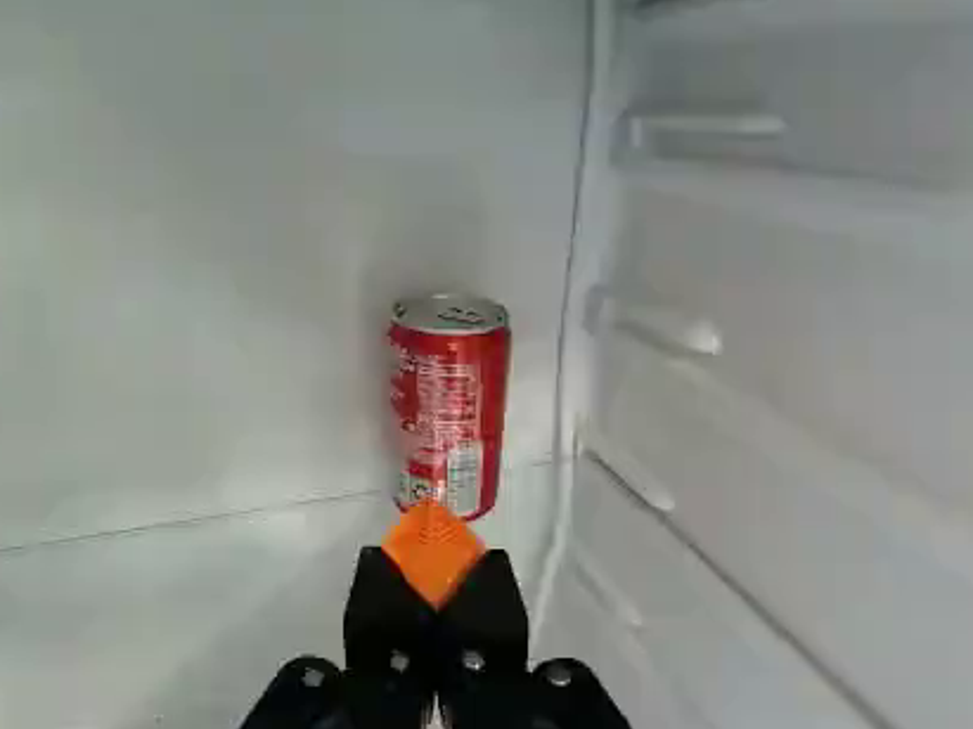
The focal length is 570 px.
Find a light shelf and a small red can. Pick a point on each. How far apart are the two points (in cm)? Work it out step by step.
Light shelf: at (195, 588), depth ≈ 32.1 cm
Small red can: at (448, 398), depth ≈ 25.0 cm
Gap in the image plane ≈ 17.5 cm
Depth gap = 32.1 - 25.0 = 7.1 cm
Straight-line distance = √(gap in the image plane² + depth gap²) = √(17.5² + 7.1²) = 18.9 cm
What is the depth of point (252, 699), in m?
0.36
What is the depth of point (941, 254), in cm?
15.9
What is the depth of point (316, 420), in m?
0.30
